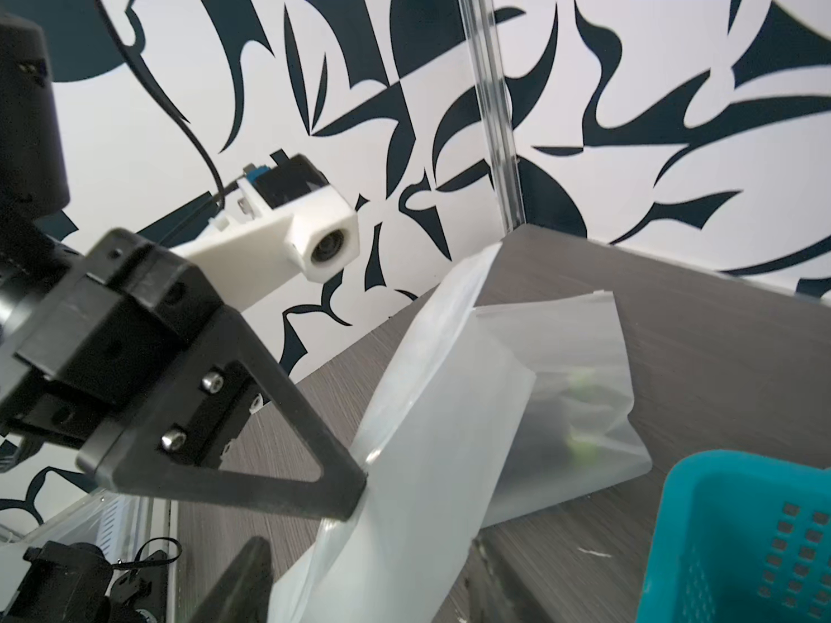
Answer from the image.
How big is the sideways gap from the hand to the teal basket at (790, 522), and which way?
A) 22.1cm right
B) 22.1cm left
A)
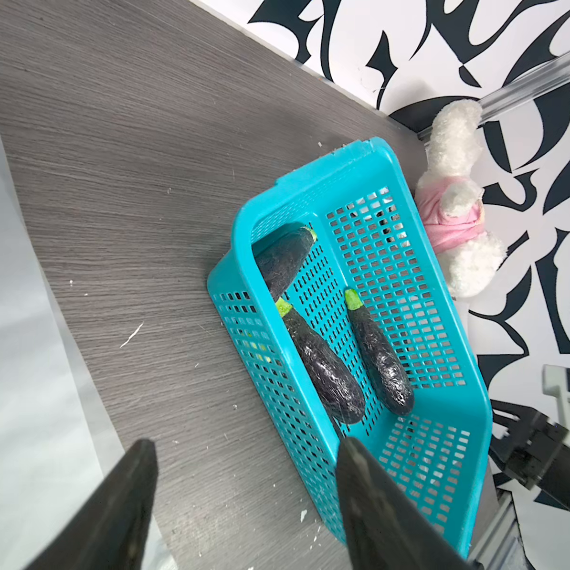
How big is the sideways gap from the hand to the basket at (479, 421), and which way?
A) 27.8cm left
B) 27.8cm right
B)
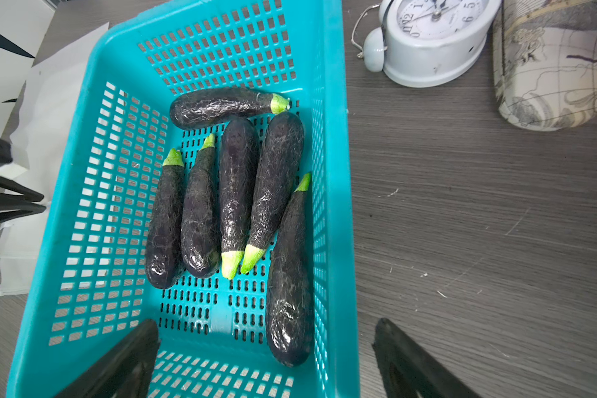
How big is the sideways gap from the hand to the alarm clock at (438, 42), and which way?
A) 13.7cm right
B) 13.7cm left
A)
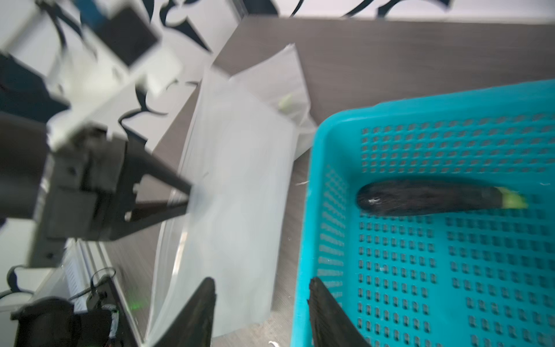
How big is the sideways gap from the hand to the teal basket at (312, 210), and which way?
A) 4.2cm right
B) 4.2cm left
A)
